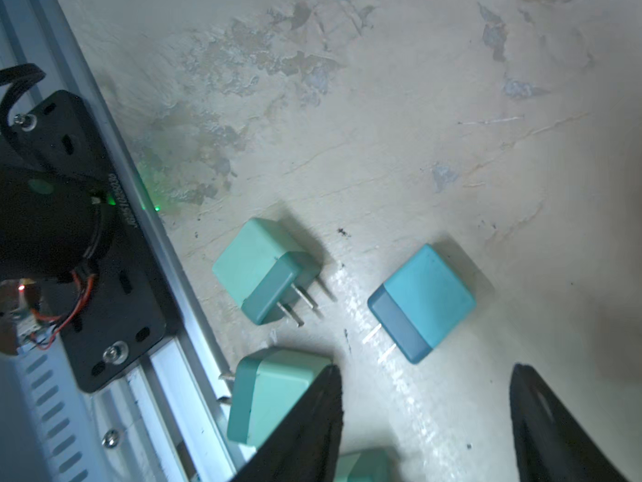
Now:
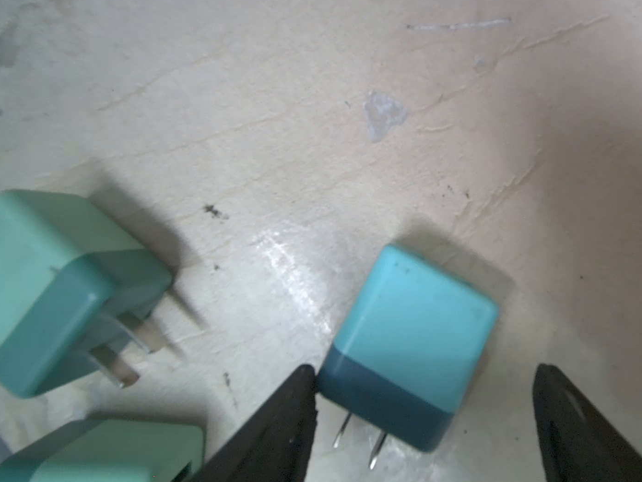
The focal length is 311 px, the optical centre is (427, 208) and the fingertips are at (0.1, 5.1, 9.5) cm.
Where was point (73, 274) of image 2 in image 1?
[283, 261]
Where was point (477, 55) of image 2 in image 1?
[502, 139]
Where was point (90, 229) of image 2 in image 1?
[285, 239]
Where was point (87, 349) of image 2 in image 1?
[281, 304]
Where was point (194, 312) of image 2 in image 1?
[329, 291]
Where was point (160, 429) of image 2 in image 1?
[311, 356]
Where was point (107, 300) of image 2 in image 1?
[296, 277]
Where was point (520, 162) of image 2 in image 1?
[529, 206]
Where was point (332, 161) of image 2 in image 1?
[411, 203]
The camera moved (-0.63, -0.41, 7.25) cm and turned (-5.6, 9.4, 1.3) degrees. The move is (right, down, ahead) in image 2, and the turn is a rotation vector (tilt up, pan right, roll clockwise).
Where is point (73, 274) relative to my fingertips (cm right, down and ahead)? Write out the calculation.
Same point in image 1: (283, 261)
Lens distortion: small
With the camera's turn undone = (283, 261) rotated by (5.6, -9.4, -1.3) degrees = (219, 238)
Disparity in x = 219 - 73 = 146 px
Pixels from centre = 219 - 427 = -208 px
Depth = (focal length · move right - pixels from centre · move ahead) / disparity = (311 · (-0.63) - (-208) · 7.25) / 146 = (-195.93 - (-1508)) / 146 = 1312.07 / 146 = 9.0 cm
Right of the camera = (x - centre x) · depth / focal length = (73 - 427) · 9.0 / 311 = -10.2 cm
Down from the camera = (y - centre y) · depth / focal length = (274 - 208) · 9.0 / 311 = 1.9 cm
From the fingertips = (right, down, depth) - fingertips = (-10.2, 1.9, 9.0) - (0.1, 5.1, 9.5) = (-10.3, -3.2, -0.5) cm
Between the fingers? no
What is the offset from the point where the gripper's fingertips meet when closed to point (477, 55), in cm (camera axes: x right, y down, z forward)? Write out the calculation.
Same point in image 1: (502, 139)
Lens distortion: small
With the camera's turn undone = (502, 139) rotated by (5.6, -9.4, -1.3) degrees = (449, 107)
Disparity in y = 107 - 55 = 52 px
Pixels from centre = 107 - 208 = -101 px
Depth = (focal length · move down - pixels from centre · move ahead) / disparity = (311 · (-0.41) - (-101) · 7.25) / 52 = (-127.51 - (-732.25)) / 52 = 604.74 / 52 = 11.6 cm
Right of the camera ≈ 1.9 cm
Down from the camera ≈ -5.3 cm
From the fingertips = (right, down, depth) - fingertips = (1.9, -5.3, 11.6) - (0.1, 5.1, 9.5) = (1.8, -10.4, 2.1) cm
Between the fingers? no
